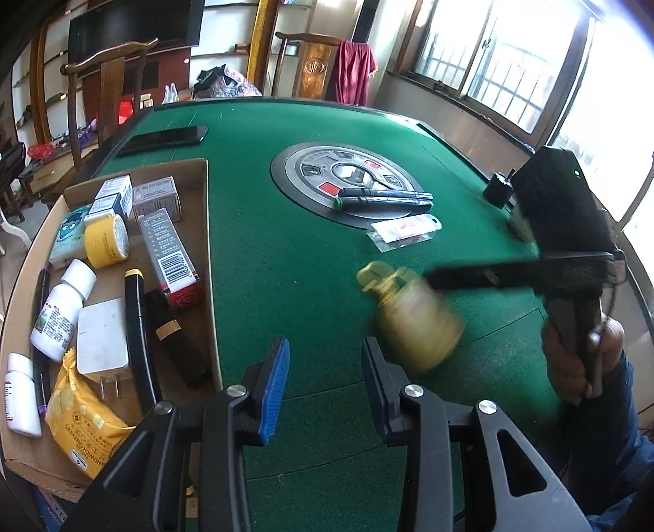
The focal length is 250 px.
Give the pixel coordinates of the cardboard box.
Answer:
(202, 228)

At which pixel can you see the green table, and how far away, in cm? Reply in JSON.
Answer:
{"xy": [285, 265], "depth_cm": 20.9}

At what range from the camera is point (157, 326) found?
5.10 inches

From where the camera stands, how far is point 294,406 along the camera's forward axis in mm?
142

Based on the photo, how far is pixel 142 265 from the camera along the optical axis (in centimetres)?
16.8

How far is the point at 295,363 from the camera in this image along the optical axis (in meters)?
0.160

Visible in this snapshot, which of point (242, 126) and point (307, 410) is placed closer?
point (307, 410)

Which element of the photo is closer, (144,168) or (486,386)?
(486,386)

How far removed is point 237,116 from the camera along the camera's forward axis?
416mm

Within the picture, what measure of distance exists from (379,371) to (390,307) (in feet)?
0.258

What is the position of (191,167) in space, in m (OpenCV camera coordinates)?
(-0.141, -0.116, 0.221)

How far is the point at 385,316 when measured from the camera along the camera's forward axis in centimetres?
16.3

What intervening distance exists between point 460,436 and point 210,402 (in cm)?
8.1

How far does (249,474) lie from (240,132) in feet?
1.487

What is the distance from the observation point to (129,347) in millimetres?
109

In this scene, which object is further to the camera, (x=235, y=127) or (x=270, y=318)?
(x=235, y=127)

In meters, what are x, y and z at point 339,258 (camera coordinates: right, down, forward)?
(0.013, -0.017, 0.226)

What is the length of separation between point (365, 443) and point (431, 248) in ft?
0.697

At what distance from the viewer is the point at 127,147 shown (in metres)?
0.278
